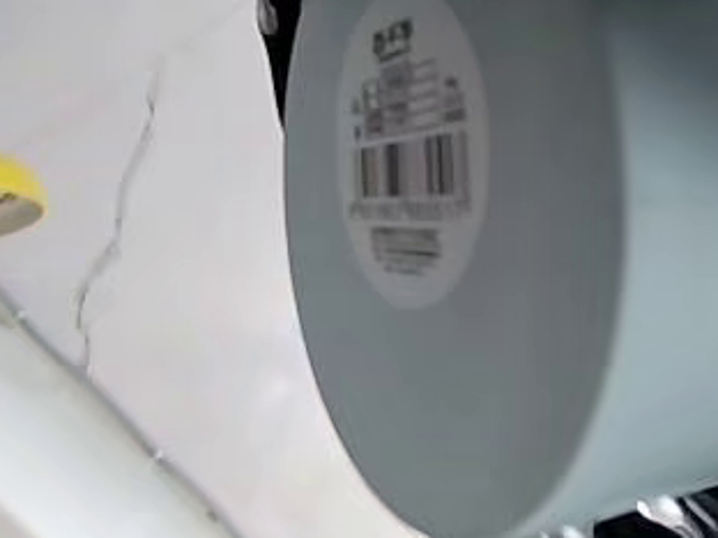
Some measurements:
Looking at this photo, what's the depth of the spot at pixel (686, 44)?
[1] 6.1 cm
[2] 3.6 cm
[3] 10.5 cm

1

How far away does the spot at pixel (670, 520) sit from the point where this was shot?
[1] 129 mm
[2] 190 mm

1

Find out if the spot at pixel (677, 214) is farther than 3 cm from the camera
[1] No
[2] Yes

2

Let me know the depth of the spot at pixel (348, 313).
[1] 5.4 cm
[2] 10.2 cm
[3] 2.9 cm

2

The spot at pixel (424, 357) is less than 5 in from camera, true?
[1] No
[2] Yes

2

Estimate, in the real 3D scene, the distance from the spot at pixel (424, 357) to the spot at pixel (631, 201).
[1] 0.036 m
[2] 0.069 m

1

